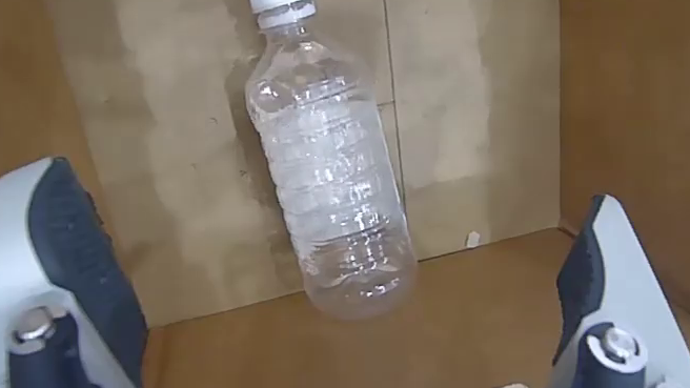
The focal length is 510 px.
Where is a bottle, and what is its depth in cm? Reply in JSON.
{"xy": [325, 139], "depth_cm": 25.6}
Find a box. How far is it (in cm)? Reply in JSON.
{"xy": [660, 34], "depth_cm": 24.3}
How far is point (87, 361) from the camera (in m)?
0.08
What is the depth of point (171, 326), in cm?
30.7
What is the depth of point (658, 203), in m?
0.26
